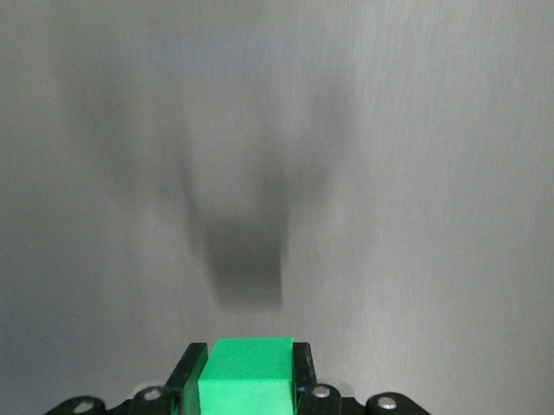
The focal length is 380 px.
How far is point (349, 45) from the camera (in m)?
0.169
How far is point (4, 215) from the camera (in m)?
0.207
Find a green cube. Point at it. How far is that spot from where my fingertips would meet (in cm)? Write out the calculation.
Where the fingertips would meet: pixel (249, 380), depth: about 16.4 cm
Green cube: pixel (245, 382), depth: about 13.4 cm
Ahead = object depth - fingertip depth = 13.4 - 16.4 = -3.0 cm
Right of the fingertips: about 0.0 cm
Down from the fingertips: about -1.1 cm
Straight-line distance = sqrt(ahead^2 + right^2 + down^2) = sqrt((-3.0)^2 + 0.0^2 + (-1.1)^2) = 3.2 cm
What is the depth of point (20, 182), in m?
0.201
